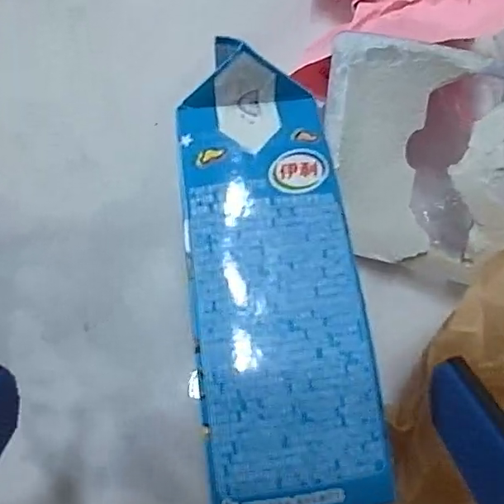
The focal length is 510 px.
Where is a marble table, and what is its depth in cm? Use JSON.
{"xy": [72, 149], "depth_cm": 20.4}
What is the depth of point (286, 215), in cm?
11.9
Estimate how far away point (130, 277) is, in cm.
18.2
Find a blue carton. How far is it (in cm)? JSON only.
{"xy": [277, 298], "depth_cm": 11.1}
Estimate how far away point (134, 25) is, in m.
0.23
